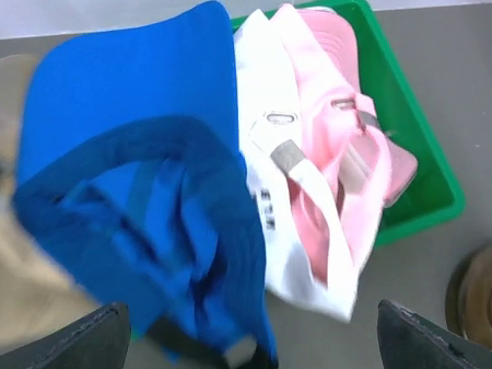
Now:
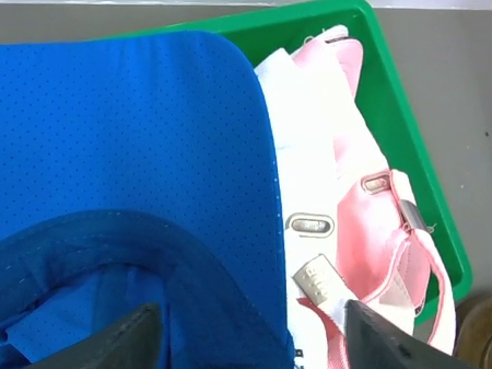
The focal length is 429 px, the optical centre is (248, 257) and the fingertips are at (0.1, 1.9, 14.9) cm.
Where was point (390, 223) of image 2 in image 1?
[349, 124]
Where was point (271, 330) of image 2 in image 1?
[229, 152]
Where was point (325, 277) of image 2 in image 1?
[293, 154]
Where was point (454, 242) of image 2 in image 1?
[446, 173]
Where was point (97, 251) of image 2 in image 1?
[147, 146]
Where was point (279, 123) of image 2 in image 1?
[253, 54]
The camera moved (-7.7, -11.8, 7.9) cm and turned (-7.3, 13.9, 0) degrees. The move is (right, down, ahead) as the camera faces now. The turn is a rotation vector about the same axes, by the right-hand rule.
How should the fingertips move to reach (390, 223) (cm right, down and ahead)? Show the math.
Match in image 1: (349, 124)
Lens distortion: small
With the camera's turn undone = (349, 124) rotated by (7.3, -13.9, 0) degrees = (245, 66)
Parallax in y = 66 - 223 = -157 px
Pixels from centre = 66 - 257 = -191 px
Depth = (focal length * move down - pixels from centre * move ahead) / parallax = (429 * (-11.8) - (-191) * 7.9) / (-157) = (-5062.2 - (-1508.9)) / (-157) = -3553.3 / (-157) = 22.6 cm
Right of the camera = (x - centre x) * depth / focal length = (390 - 248) * 22.6 / 429 = 7.5 cm
Down from the camera = (y - centre y) * depth / focal length = (223 - 257) * 22.6 / 429 = -1.8 cm
From the fingertips = (right, down, depth) - fingertips = (7.5, -1.8, 22.6) - (0.1, 1.9, 14.9) = (7.4, -3.7, 7.7) cm
If I closed now, would that point be between the fingertips? no
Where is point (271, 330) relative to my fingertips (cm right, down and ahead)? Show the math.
Match in image 1: (229, 152)
Lens distortion: small
With the camera's turn undone = (229, 152) rotated by (7.3, -13.9, 0) degrees = (118, 86)
Parallax in y = 86 - 330 = -244 px
Pixels from centre = 86 - 257 = -171 px
Depth = (focal length * move down - pixels from centre * move ahead) / parallax = (429 * (-11.8) - (-171) * 7.9) / (-244) = (-5062.2 - (-1350.9)) / (-244) = -3711.3 / (-244) = 15.2 cm
Right of the camera = (x - centre x) * depth / focal length = (271 - 248) * 15.2 / 429 = 0.8 cm
Down from the camera = (y - centre y) * depth / focal length = (330 - 257) * 15.2 / 429 = 2.6 cm
From the fingertips = (right, down, depth) - fingertips = (0.8, 2.6, 15.2) - (0.1, 1.9, 14.9) = (0.7, 0.7, 0.3) cm
If I closed now, would that point be between the fingertips? yes
